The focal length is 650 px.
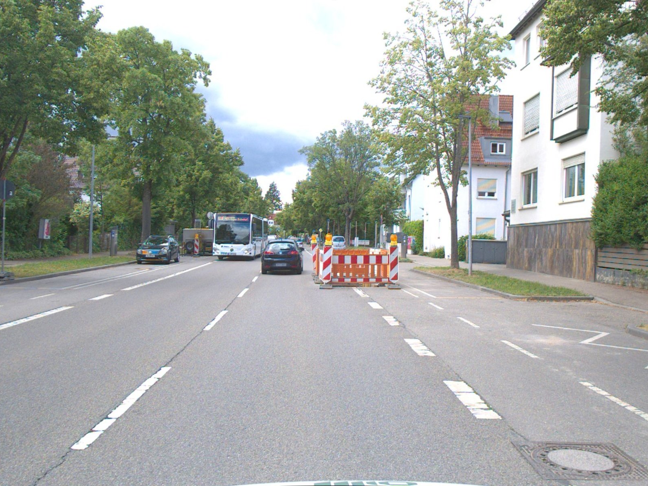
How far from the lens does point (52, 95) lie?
19.7 meters

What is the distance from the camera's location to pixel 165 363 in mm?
8079

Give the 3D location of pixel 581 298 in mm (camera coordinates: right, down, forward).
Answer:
(6702, 1377, 16957)

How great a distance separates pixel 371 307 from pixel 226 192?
49703 mm

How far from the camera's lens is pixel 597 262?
2177cm

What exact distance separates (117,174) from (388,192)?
19.8m

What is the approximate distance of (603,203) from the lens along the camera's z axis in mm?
20806

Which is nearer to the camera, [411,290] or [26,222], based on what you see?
[411,290]

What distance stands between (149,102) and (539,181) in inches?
1078

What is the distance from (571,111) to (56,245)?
1102 inches

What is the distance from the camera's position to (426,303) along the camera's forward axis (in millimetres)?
15789

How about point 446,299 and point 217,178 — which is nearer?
point 446,299

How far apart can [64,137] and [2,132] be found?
2.11 metres

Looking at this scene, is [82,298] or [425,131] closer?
[82,298]

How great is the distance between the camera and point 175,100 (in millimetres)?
42157

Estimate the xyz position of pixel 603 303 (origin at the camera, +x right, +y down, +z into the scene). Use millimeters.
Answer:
(7017, 1459, 16367)

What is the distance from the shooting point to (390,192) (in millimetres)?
50130

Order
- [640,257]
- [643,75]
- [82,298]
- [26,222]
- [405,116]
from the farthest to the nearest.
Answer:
[26,222], [405,116], [640,257], [82,298], [643,75]

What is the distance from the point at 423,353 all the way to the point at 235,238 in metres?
34.3

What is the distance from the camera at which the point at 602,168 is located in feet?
71.5

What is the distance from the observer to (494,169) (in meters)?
46.8

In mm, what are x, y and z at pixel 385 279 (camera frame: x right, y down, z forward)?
(1984, 1127, 21023)

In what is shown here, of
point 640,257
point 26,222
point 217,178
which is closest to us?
point 640,257
